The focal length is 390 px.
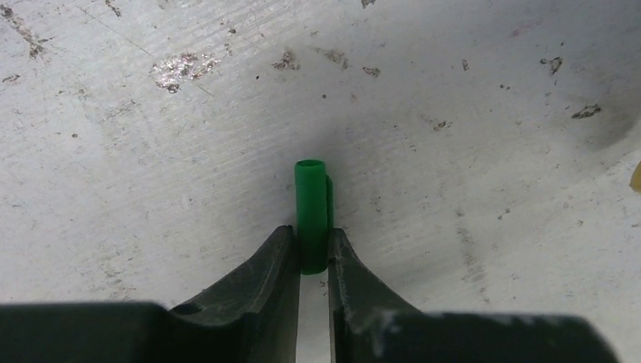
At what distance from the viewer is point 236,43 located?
131 millimetres

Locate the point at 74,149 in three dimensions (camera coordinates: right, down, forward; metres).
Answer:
(-0.086, -0.011, 0.137)

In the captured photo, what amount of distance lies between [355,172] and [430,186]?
0.030 m

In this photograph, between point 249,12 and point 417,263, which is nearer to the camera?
point 249,12

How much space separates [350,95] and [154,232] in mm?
89

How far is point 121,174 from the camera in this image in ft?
0.463

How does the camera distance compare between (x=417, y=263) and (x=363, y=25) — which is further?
(x=417, y=263)

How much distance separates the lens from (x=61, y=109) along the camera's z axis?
0.437ft

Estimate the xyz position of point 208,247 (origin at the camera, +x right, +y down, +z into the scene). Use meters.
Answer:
(-0.043, 0.026, 0.151)

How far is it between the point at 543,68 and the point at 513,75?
0.038 feet

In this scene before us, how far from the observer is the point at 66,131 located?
136 mm

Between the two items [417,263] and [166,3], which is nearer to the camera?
[166,3]

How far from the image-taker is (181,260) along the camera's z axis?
15.2cm

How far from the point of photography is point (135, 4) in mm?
125

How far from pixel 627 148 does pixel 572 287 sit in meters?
0.063

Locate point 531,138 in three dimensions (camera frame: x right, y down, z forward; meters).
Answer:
(0.080, -0.016, 0.146)

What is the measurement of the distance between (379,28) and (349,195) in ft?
0.195

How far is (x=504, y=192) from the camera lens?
0.152 metres

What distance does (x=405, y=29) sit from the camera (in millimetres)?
132

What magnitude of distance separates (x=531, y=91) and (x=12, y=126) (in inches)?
7.20

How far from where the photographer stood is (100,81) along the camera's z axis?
0.131 m
